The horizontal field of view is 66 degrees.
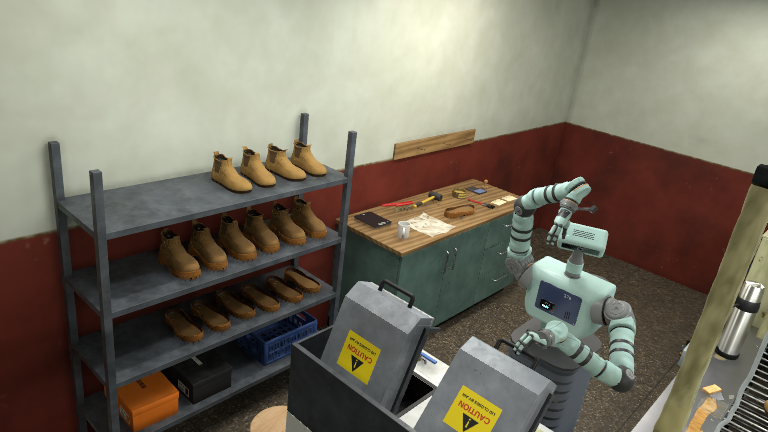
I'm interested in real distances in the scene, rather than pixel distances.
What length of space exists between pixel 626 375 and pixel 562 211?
0.61m

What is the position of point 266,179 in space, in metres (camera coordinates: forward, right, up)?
(2.962, -0.590, 0.183)

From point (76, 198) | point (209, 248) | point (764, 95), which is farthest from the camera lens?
point (764, 95)

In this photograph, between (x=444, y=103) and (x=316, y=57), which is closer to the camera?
(x=316, y=57)

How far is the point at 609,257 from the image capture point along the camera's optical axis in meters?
6.06

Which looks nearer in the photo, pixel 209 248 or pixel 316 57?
pixel 209 248

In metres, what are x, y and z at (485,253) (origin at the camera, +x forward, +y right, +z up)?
(4.487, 0.772, -0.285)

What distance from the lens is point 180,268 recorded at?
109.14 inches

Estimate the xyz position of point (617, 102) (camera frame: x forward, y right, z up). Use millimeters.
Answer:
(5722, 2266, 1102)

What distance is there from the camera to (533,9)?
490.7cm

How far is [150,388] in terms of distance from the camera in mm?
2953

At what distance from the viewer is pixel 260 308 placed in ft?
10.80

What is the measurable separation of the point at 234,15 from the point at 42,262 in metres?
1.46

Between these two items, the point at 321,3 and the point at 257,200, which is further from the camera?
the point at 321,3

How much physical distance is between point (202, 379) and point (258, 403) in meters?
0.55

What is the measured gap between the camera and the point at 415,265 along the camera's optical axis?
380.7 centimetres

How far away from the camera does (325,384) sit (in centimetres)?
199.7

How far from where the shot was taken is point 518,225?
242.0 centimetres

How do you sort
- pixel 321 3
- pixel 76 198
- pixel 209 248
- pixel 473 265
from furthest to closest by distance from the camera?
1. pixel 473 265
2. pixel 321 3
3. pixel 209 248
4. pixel 76 198

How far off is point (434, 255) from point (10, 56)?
259.1 centimetres

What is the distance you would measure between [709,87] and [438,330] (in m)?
4.37

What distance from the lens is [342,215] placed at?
11.056 feet

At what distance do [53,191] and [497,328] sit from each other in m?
3.22
